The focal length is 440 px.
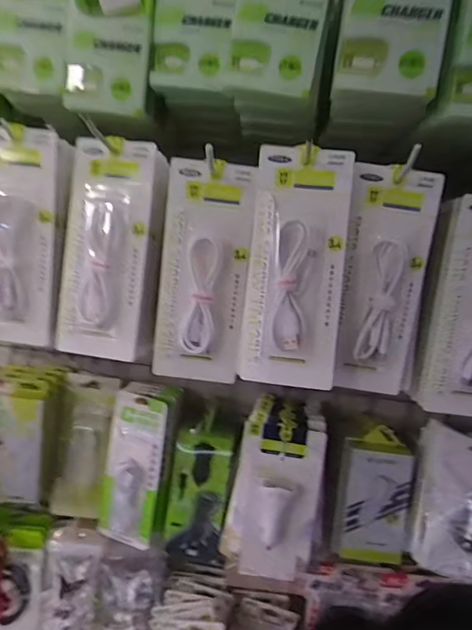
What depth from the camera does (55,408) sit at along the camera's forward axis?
0.631 meters

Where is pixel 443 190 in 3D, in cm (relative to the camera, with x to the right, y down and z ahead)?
(19.1, -11.5, 40.8)

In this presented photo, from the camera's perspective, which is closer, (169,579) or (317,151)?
(317,151)

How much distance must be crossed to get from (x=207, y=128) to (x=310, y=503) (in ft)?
1.511

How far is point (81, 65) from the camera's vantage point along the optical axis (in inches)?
17.85

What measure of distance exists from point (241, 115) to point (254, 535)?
1.538 ft

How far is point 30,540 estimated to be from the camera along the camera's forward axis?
599 mm

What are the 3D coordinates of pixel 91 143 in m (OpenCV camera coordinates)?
(-0.139, -0.165, 0.428)

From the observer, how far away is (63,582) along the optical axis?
57.2cm

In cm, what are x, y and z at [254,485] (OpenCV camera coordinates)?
(2.1, 19.6, 51.1)

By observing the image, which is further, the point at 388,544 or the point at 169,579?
the point at 169,579

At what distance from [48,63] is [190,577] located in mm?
669

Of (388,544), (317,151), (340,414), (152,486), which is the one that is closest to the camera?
(317,151)

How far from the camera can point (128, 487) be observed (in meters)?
0.583

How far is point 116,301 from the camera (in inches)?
16.80

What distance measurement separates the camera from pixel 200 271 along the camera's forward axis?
421 mm

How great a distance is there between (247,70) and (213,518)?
1.694 feet

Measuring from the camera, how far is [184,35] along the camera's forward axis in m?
0.448

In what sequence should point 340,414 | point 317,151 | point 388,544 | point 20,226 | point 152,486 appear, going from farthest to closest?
point 340,414 > point 152,486 > point 388,544 > point 20,226 > point 317,151

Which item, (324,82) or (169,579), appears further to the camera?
(169,579)

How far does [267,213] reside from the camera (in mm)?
392

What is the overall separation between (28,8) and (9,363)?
464 millimetres

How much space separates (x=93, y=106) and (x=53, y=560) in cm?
56.8
